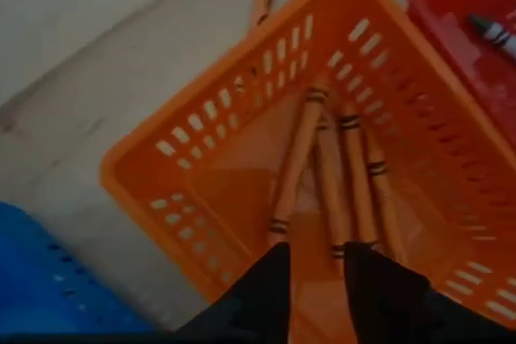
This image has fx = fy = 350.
Toward the orange crayon seen at <316, 93>: must the small orange slotted plastic basket seen at <503, 257> shift left or right in the frame?
A. right
B. left
B. left
The orange crayon seen at <316, 93> is the target. Which way does the grey-white crayon seen at <491, 28> have to move in the image to reach it, right or left?
A. left
B. right
A. left
Considering only vertical motion in the image, which direction moves the gripper away from the grey-white crayon seen at <491, 28>?
A. up
B. down
B. down
As seen in the frame, should the grey-white crayon seen at <491, 28> be carried up or down to reach the orange crayon seen at <316, 93>?
A. down
B. up
A. down
